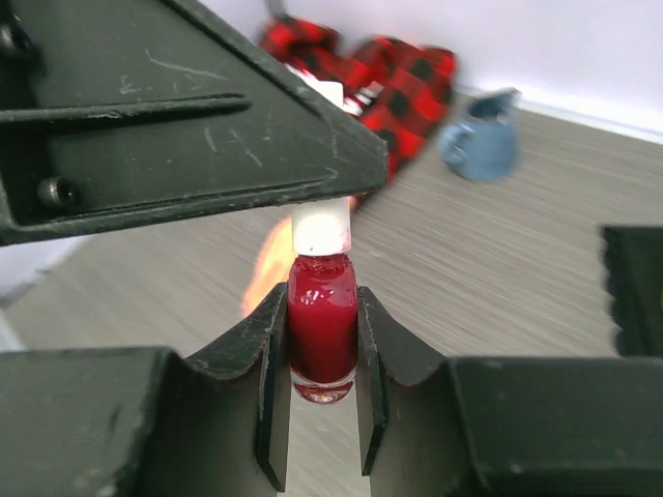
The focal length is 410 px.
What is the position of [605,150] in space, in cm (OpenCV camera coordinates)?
(35.7, -12.8, 52.5)

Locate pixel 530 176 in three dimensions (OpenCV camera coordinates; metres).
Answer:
(0.258, -0.093, 0.526)

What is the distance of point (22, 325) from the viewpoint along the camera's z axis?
569mm

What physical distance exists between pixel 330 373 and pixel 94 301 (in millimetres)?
563

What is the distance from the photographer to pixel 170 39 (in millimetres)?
86

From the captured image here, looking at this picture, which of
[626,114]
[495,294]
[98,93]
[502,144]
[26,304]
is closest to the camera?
[98,93]

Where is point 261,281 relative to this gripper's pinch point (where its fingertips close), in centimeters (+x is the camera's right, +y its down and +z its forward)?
(-8.5, 2.3, 35.2)

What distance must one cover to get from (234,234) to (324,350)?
0.493 meters

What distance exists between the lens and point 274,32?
630mm

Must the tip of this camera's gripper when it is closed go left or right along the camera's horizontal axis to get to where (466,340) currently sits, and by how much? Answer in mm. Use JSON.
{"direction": "right", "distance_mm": 143}

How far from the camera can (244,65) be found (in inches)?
3.53

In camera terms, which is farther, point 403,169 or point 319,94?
point 403,169

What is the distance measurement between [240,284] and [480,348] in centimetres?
29.9

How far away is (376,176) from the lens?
0.324 ft

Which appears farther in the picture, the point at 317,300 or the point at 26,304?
the point at 26,304

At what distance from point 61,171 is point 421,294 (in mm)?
416

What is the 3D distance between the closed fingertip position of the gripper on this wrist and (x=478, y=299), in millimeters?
341

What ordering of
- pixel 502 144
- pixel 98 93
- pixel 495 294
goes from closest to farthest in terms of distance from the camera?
1. pixel 98 93
2. pixel 495 294
3. pixel 502 144

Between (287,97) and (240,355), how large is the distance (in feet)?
0.189

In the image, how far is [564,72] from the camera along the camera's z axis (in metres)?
0.559

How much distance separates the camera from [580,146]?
1.763 feet

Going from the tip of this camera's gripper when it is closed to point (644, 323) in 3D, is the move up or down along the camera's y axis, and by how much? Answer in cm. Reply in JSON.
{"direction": "down", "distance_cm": 5.5}

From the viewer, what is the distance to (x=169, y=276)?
1.840 ft

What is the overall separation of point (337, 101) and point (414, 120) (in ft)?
1.737

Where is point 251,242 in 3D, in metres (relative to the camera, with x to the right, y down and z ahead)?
(-0.114, -0.007, 0.565)

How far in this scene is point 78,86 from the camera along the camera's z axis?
86 mm

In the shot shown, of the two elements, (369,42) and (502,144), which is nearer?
(502,144)
